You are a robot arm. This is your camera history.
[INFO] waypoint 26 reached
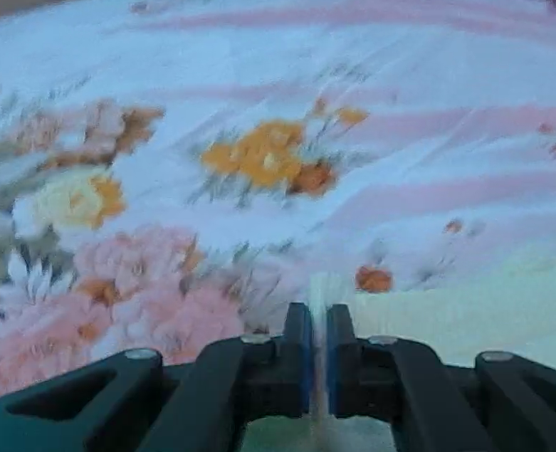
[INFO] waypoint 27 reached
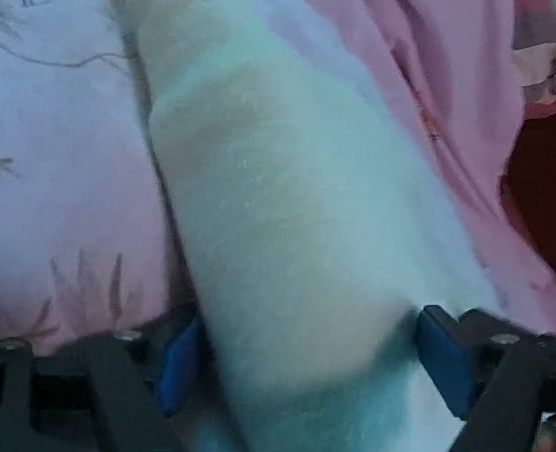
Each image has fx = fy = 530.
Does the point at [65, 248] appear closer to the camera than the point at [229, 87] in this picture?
yes
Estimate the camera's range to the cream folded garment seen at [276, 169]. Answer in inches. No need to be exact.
5
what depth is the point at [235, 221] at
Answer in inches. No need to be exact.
5
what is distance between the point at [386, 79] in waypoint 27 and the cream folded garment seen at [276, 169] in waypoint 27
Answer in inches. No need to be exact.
16
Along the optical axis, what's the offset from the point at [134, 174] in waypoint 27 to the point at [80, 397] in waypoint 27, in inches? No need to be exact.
-2
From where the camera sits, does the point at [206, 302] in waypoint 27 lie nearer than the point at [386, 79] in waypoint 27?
yes
